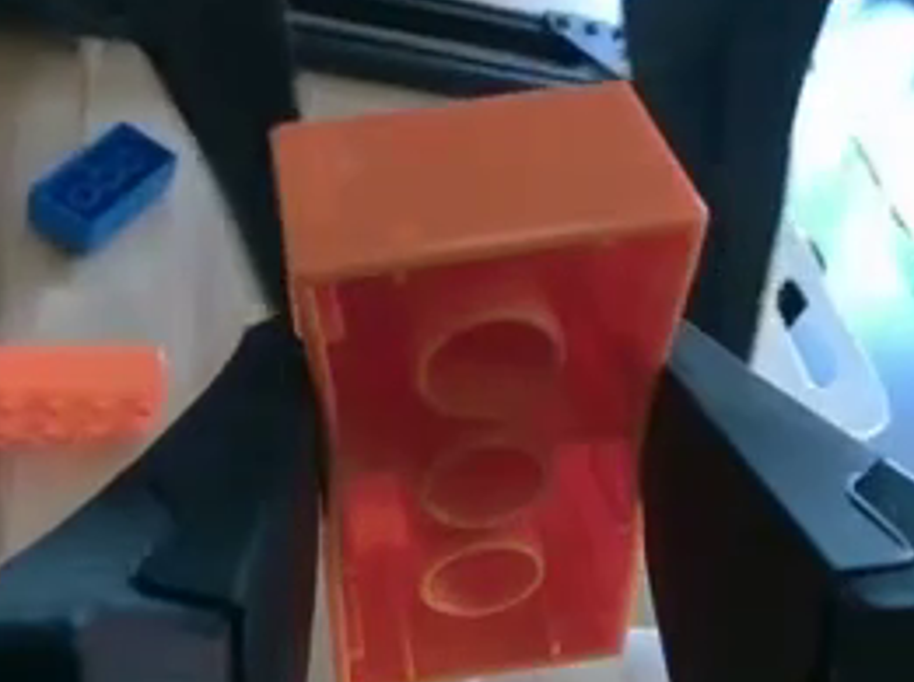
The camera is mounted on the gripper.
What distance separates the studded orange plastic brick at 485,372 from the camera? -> It's 9.1 centimetres away.
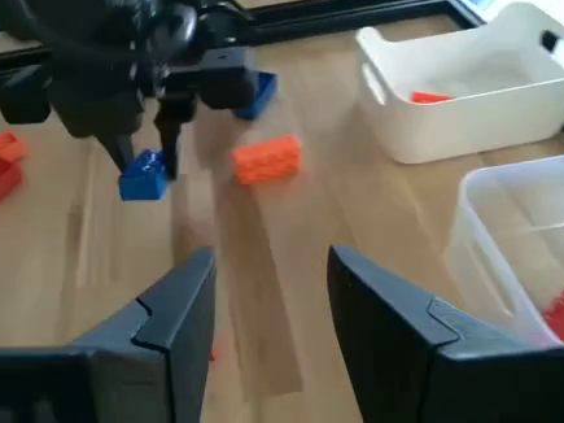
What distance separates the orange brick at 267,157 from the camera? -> It's 40.8 centimetres away.
